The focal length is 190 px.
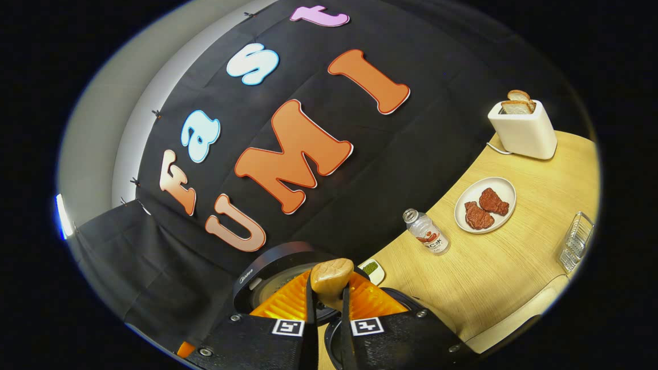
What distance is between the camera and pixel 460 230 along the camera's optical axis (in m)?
0.423

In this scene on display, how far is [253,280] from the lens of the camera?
0.210m

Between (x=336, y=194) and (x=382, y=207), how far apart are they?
18.7 cm

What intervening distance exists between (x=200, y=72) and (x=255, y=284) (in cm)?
97.1

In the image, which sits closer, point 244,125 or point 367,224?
point 244,125

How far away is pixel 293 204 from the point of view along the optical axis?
0.686 meters

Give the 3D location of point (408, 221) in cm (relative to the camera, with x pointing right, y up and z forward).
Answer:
(20.1, -10.2, 41.5)

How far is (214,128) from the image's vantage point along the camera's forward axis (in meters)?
0.611

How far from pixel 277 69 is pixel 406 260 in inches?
35.67

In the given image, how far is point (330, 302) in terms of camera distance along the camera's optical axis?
0.107 metres

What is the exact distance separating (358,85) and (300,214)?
592 millimetres

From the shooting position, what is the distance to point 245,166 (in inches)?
25.45

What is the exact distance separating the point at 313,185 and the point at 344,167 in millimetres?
136

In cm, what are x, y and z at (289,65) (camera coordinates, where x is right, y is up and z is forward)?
(-14.4, 50.7, 52.6)

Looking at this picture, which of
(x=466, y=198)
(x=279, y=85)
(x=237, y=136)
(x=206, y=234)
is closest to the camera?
(x=466, y=198)

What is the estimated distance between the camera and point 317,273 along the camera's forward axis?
0.354ft

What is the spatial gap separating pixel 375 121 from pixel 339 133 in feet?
0.435

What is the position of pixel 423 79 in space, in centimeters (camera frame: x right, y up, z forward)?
(36.0, 45.5, 50.9)

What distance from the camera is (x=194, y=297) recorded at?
55.0cm

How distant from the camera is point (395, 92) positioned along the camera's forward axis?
21.27 inches

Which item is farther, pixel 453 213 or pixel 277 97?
pixel 277 97

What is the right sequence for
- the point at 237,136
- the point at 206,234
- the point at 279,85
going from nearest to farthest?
the point at 279,85 < the point at 237,136 < the point at 206,234
